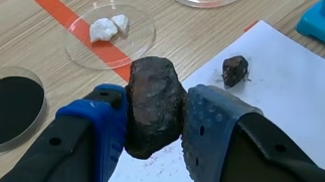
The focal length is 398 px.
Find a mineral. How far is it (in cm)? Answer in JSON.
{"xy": [153, 102], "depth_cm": 13.4}
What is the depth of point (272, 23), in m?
0.353
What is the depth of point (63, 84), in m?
0.353
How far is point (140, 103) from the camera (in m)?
0.134
